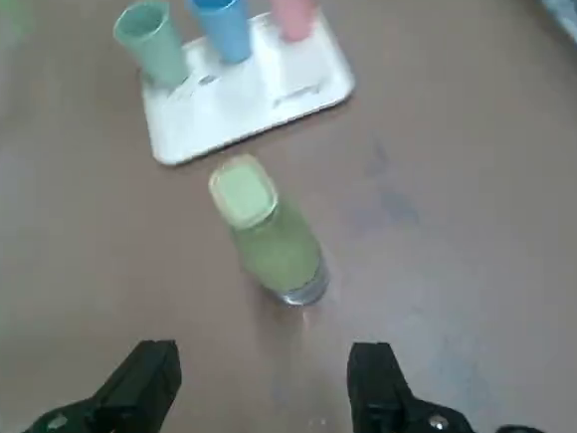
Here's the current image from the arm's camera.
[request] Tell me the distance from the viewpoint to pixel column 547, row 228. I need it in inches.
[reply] 16.8
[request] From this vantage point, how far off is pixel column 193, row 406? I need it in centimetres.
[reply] 42.6
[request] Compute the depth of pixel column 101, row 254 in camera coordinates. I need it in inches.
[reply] 20.9
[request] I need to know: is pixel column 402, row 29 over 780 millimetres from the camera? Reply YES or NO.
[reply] NO
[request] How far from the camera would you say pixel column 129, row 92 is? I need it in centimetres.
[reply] 64.4
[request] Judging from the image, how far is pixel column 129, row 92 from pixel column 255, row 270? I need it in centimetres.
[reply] 46.3
